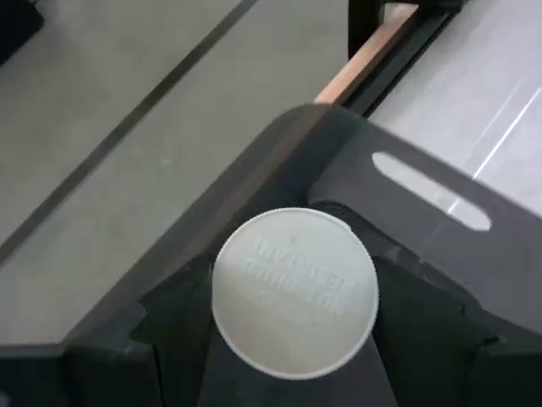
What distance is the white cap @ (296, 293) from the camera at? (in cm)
Approximately 9.4 cm.
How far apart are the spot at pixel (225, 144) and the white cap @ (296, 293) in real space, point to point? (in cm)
That's roughly 130.4 cm.
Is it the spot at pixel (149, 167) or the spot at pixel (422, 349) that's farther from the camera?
The spot at pixel (149, 167) lies farther out.
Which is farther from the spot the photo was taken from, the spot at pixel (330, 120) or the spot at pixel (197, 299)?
It would be the spot at pixel (330, 120).
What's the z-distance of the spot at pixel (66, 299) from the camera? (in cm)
Looks like 126.0 cm.
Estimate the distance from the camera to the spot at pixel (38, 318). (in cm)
Looks like 125.5 cm.
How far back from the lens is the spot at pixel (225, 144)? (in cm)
Around 136.2 cm.
